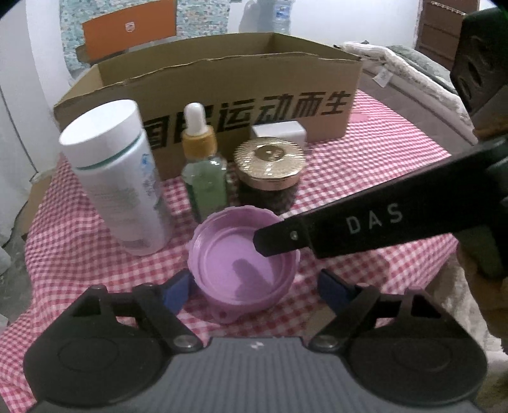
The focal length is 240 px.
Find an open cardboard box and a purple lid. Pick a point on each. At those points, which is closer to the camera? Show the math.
Open cardboard box: pixel (222, 86), depth ≈ 17.4 cm
Purple lid: pixel (243, 260), depth ≈ 14.6 cm
Compare the depths: 14.6 < 17.4
Answer: purple lid
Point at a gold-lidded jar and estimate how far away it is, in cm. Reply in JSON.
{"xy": [270, 172], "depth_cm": 16.8}
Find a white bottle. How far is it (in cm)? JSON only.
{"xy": [116, 178], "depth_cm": 11.4}
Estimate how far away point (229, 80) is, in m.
0.172
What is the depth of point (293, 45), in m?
0.294
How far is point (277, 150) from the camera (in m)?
0.184
